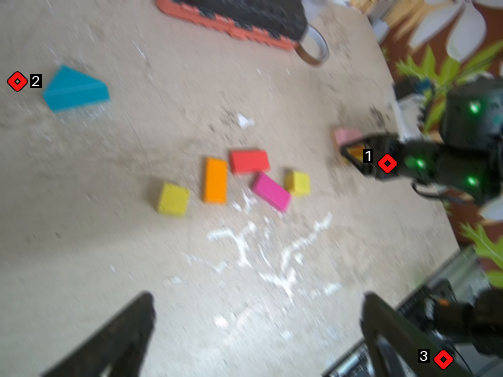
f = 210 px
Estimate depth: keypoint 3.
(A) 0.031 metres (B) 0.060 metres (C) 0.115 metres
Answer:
(B)
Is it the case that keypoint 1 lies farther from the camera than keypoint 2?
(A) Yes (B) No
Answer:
(A)
